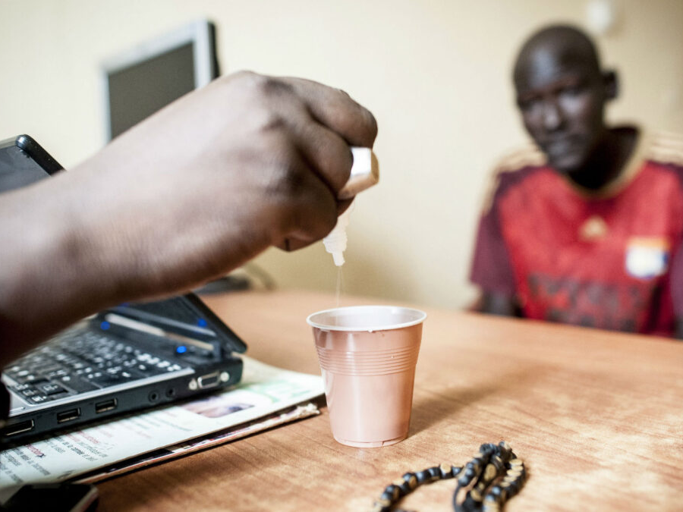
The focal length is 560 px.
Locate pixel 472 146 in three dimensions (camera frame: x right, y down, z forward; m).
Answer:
(0.48, -0.40, 2.02)

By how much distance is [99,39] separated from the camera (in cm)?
132

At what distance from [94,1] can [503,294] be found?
1364 mm

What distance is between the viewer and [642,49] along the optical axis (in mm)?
2739

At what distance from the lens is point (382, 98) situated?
1.47 metres

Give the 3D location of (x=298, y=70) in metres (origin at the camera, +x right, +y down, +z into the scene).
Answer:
(-0.09, -0.40, 1.22)

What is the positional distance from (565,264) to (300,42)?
96 centimetres

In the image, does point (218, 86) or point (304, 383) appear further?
point (304, 383)

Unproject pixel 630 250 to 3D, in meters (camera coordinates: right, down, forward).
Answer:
(0.80, -0.01, 1.52)

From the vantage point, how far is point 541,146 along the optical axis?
169cm

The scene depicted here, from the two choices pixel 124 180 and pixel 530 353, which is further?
pixel 530 353

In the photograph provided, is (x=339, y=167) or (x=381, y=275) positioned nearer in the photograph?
(x=339, y=167)

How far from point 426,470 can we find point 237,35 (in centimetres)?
118

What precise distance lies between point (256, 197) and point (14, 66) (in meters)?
1.18

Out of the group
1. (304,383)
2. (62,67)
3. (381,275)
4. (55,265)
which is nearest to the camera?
(55,265)

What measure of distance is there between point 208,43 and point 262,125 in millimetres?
533

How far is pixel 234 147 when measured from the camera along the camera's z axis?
1.11 feet

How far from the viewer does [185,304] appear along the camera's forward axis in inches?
25.5

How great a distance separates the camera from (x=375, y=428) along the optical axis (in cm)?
47

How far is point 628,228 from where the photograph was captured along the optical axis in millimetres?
1549

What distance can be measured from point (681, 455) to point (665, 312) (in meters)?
1.24

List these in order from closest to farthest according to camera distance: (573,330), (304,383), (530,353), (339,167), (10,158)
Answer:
1. (339,167)
2. (10,158)
3. (304,383)
4. (530,353)
5. (573,330)

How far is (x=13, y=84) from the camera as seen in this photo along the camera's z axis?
124 centimetres
